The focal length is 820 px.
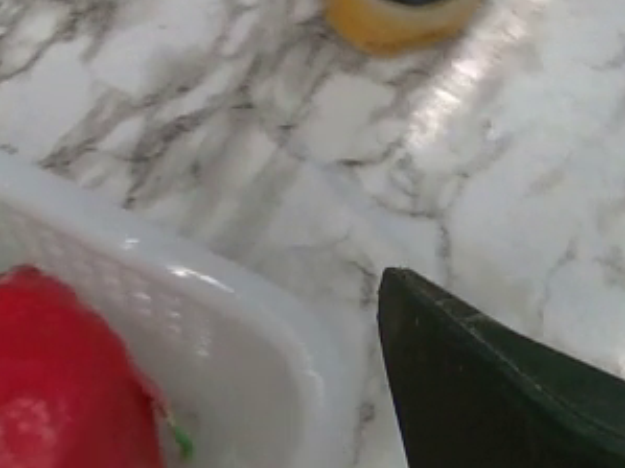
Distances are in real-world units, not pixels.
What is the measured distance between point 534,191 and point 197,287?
0.17 meters

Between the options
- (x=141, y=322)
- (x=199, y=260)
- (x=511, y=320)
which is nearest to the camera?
(x=199, y=260)

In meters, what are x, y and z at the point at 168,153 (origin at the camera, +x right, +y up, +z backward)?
(-0.061, 0.034, -0.338)

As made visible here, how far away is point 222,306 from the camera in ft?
0.73

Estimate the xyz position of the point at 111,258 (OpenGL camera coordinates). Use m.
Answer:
(-0.057, -0.007, -0.228)

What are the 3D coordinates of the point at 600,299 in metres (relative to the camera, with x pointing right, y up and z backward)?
(0.108, -0.024, -0.333)

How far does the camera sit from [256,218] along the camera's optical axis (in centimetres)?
33.4

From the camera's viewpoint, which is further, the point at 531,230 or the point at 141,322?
the point at 531,230

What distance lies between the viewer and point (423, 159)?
341mm

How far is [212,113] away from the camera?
342 mm

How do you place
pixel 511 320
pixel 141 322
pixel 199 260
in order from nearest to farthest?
pixel 199 260, pixel 141 322, pixel 511 320

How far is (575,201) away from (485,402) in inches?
9.87

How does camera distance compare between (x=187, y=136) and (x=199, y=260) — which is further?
(x=187, y=136)

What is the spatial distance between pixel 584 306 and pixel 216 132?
0.16 metres

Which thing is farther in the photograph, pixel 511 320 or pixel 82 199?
pixel 511 320

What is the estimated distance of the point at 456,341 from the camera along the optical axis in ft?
0.38

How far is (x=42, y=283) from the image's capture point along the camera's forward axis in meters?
0.26

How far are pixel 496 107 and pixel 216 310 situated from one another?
0.567 feet

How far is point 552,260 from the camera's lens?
33.5 cm

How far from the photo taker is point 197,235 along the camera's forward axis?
332mm

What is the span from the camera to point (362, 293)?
0.33 meters

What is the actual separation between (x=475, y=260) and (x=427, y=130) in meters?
0.06

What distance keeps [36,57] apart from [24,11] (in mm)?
24
